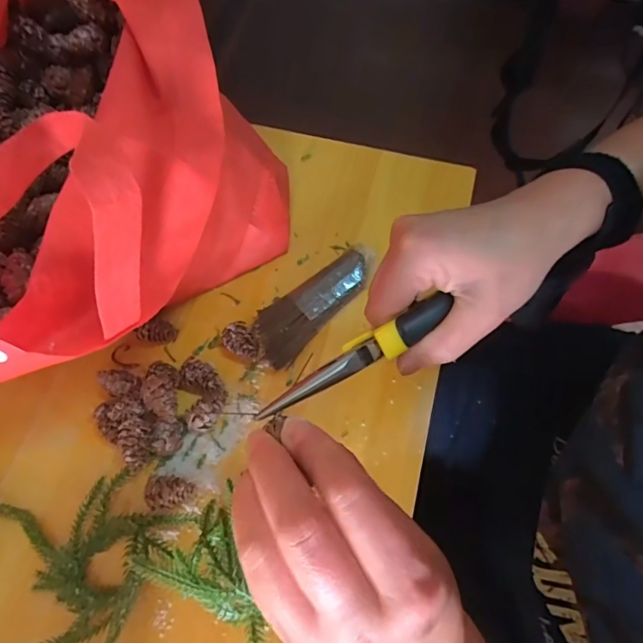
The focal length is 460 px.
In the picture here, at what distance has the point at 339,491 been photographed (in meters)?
0.149

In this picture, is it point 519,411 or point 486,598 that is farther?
point 519,411

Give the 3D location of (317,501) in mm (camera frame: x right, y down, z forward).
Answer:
(-1, 57, 148)

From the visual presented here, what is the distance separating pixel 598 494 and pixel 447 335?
0.320 ft

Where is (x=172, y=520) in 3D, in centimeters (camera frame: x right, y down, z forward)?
(-10.7, 14.2, 33.0)

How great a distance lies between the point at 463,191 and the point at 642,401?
12.01 inches

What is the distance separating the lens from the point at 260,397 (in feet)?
1.203

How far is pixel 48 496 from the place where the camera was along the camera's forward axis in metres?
0.344

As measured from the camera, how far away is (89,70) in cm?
37.9

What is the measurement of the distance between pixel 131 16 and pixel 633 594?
0.421 metres

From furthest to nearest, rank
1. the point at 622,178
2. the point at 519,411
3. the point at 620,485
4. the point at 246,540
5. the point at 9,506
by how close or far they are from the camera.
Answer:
the point at 519,411 > the point at 9,506 > the point at 622,178 > the point at 620,485 > the point at 246,540

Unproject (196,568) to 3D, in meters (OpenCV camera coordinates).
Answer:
(-0.075, 0.149, 0.281)

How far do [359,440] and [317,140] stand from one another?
295 millimetres

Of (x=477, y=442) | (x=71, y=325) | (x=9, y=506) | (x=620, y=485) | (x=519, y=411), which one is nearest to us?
(x=620, y=485)

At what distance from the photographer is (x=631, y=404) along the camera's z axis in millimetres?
210

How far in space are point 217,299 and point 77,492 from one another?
0.181m

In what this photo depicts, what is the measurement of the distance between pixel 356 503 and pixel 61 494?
29.2cm

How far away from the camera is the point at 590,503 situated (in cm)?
22.0

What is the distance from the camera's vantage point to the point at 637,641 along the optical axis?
177mm

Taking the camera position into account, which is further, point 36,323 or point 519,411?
point 519,411

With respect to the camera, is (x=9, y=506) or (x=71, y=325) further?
(x=9, y=506)

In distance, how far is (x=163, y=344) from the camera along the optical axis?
0.383 metres

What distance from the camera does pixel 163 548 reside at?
0.311 meters
